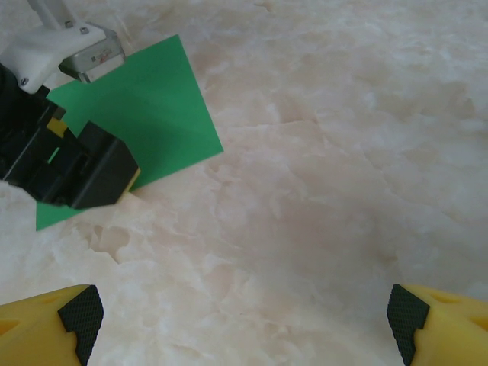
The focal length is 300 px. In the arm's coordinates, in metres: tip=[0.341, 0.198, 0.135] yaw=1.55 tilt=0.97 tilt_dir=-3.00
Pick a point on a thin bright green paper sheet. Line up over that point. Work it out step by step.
Thin bright green paper sheet: pixel (149, 103)
Going straight down, the gripper lands at: (286, 326)
Offset right in the image ~ -0.130 m
Offset up in the image ~ 0.219 m
Image right, in the arm's axes = (cos(yaw), sin(yaw)) = (cos(1.55), sin(1.55)) = (0.021, 1.000)
Image up, in the arm's axes = (-sin(yaw), cos(yaw)) = (-1.000, 0.021)
Move = offset right * image right + offset up * image up = -0.130 * (0.021, 1.000) + 0.219 * (-1.000, 0.021) = (-0.222, -0.125) m
Target = tip + move = (0.341, 0.198) + (-0.222, -0.125) = (0.119, 0.073) m
Distance to move = sqrt((-0.222)**2 + (-0.125)**2) = 0.255 m
Lined up to begin with (within 0.02 m)? 0.255 >= 0.02, so no
